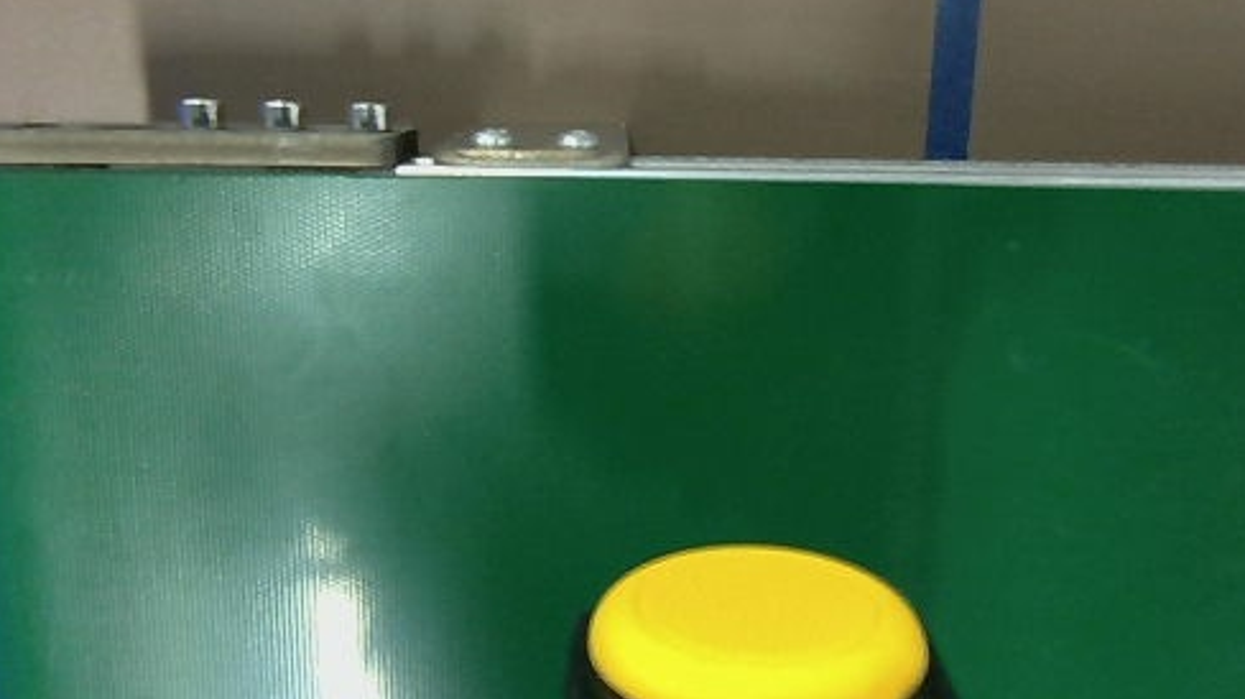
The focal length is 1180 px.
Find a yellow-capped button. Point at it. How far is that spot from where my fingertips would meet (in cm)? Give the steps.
Where the fingertips would meet: at (764, 681), depth ≈ 16.0 cm
Yellow-capped button: at (764, 641), depth ≈ 13.4 cm
Forward = object depth − fingertip depth = 13.4 − 16.0 = -2.6 cm
Right of the fingertips ≈ -0.2 cm
Down from the fingertips ≈ -1.4 cm
Straight-line distance = √(forward² + right² + down²) = √((-2.6)² + (-0.2)² + (-1.4)²) = 3.0 cm
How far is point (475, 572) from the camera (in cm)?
21.4
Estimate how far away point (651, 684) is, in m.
0.130
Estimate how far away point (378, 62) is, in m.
0.263
